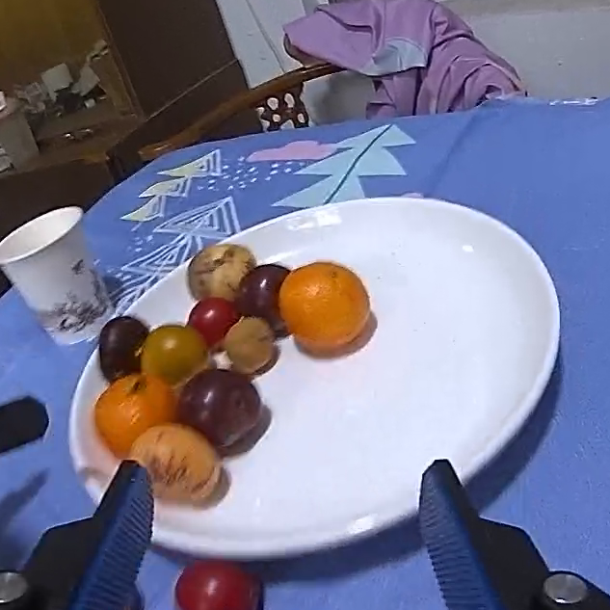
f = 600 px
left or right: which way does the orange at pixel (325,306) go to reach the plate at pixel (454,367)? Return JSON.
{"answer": "right"}
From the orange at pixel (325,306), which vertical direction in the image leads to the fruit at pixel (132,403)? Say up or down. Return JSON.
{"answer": "down"}
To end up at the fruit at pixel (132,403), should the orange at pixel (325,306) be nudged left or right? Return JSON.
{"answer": "left"}
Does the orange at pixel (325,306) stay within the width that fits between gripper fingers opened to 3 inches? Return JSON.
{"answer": true}
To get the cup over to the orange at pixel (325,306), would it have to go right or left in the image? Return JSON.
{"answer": "right"}
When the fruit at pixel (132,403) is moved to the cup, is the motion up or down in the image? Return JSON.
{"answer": "up"}
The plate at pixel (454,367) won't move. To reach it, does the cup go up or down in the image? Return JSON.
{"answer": "down"}
